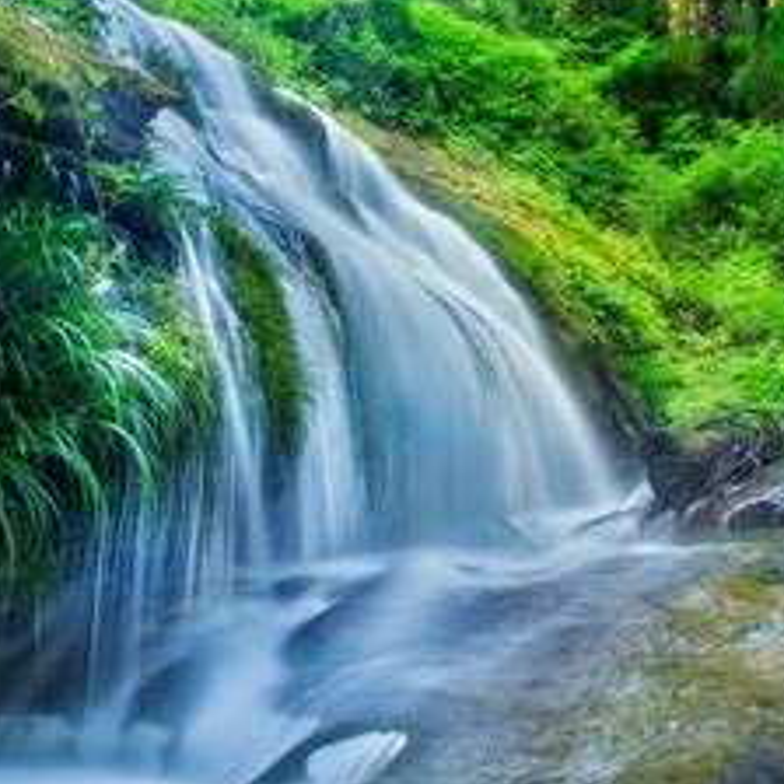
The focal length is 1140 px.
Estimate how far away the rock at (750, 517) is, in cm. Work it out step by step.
Edge pixels: (724, 519), (777, 512)
True span ≈ 26.5 cm
Span in the image = √((777 - 724)² + (519 - 512)²) = 53 px
Depth = focal length × true span / span in the image = 1140 × 26.5 / 53 = 570.0 cm
